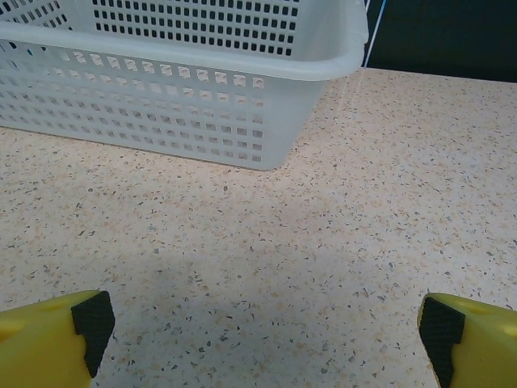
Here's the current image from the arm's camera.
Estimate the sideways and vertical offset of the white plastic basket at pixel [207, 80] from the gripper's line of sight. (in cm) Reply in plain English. Move the gripper 3.4cm left and 4.8cm up.
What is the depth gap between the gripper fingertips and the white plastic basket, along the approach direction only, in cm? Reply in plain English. Looks like 12.8cm.
